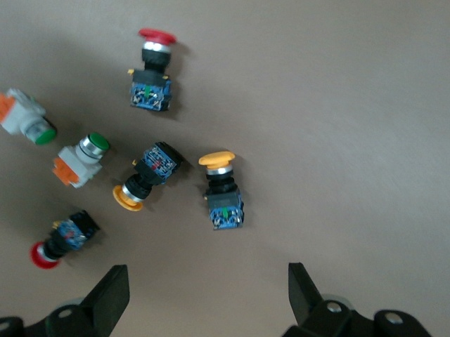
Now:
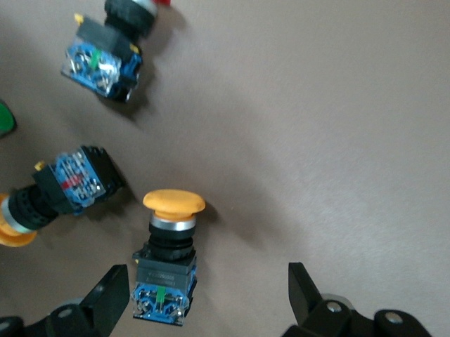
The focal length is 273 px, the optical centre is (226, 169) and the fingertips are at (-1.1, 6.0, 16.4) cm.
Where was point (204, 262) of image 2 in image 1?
[244, 191]
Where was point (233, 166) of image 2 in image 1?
[245, 129]
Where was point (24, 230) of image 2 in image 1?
[138, 200]
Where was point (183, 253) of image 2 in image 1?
[230, 185]
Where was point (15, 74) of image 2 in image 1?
[100, 114]
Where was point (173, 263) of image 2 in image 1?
[226, 192]
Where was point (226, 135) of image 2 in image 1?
[235, 111]
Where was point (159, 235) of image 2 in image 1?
[214, 179]
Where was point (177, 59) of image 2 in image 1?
[191, 74]
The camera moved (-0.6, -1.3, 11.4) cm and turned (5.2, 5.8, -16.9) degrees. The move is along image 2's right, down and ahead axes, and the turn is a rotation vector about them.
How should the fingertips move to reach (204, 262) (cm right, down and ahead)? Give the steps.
Match in image 1: (244, 191)
Lens distortion: small
With the camera's turn undone = (244, 191) rotated by (-5.2, -5.8, 16.9) degrees = (206, 216)
Disparity in y = 216 - 262 = -46 px
Pixels from centre = 216 - 169 = 47 px
Depth = (focal length * move down - pixels from centre * move ahead) / disparity = (273 * (-1.3) - 47 * 11.4) / (-46) = (-354.9 - 535.8) / (-46) = -890.7 / (-46) = 19.4 cm
Right of the camera = (x - centre x) * depth / focal length = (204 - 226) * 19.4 / 273 = -1.6 cm
Down from the camera = (y - centre y) * depth / focal length = (262 - 169) * 19.4 / 273 = 6.6 cm
Offset = (right, down, depth) - fingertips = (-1.6, 6.6, 19.4) - (-1.1, 6.0, 16.4) = (-0.5, 0.6, 3.0) cm
Would the fingertips close on that exact spot? no
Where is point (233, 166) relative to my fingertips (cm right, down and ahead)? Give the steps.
Match in image 1: (245, 129)
Lens distortion: small
With the camera's turn undone = (245, 129) rotated by (-5.2, -5.8, 16.9) degrees = (225, 157)
Disparity in y = 157 - 166 = -9 px, too small to triangulate
Depth by eye ≈ 18.8 cm
Right of the camera = (x - centre x) * depth / focal length = (233 - 226) * 18.8 / 273 = 0.5 cm
Down from the camera = (y - centre y) * depth / focal length = (166 - 169) * 18.8 / 273 = -0.2 cm
Offset = (right, down, depth) - fingertips = (0.5, -0.2, 18.8) - (-1.1, 6.0, 16.4) = (1.6, -6.2, 2.4) cm
Would the fingertips close on that exact spot? no
